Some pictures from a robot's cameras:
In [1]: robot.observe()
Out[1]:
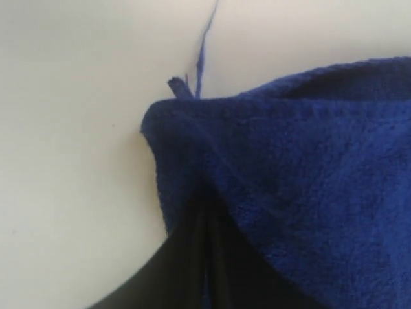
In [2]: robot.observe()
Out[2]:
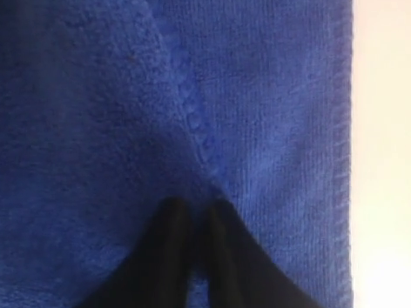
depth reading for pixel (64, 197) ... 11.2 cm
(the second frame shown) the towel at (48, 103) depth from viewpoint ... 10.6 cm
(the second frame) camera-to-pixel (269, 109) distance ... 11.8 cm
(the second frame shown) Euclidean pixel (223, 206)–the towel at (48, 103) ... 5.1 cm
